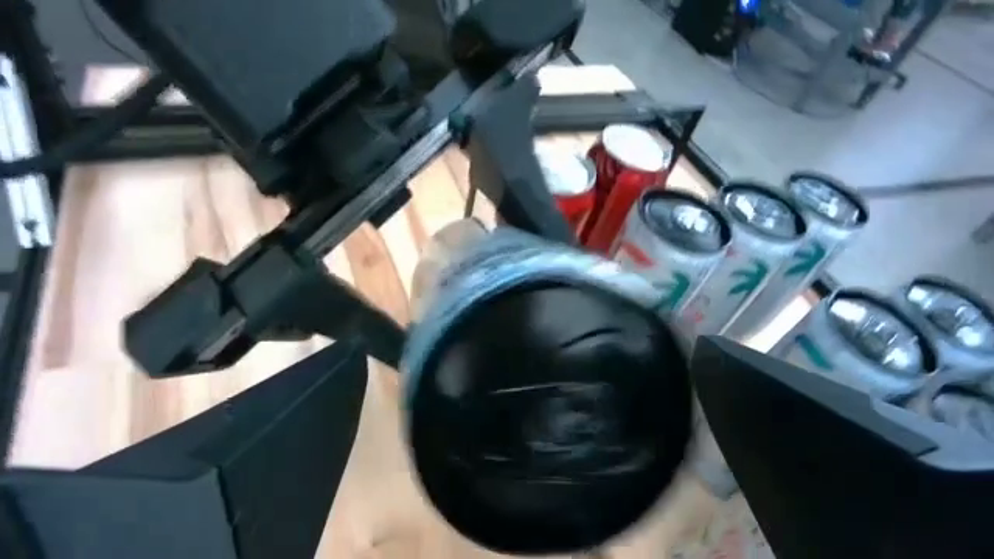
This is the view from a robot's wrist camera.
### Measuring x from the photo's centre, increasing to the left, is the slim can at 757,208's horizontal error negative or positive?
negative

### Reading the image from right to left, which do you come to first, the tall can at 858,342 or the silver can at 671,246?
the tall can

### Scanning this photo from bottom to top, which of the slim can at 757,208 or the tall can at 858,342 do you reach last?
the slim can

### Suppose the picture is mirrored top-to-bottom. Is the silver can at 671,246 then to the right or left of the tall can at 858,342?
left

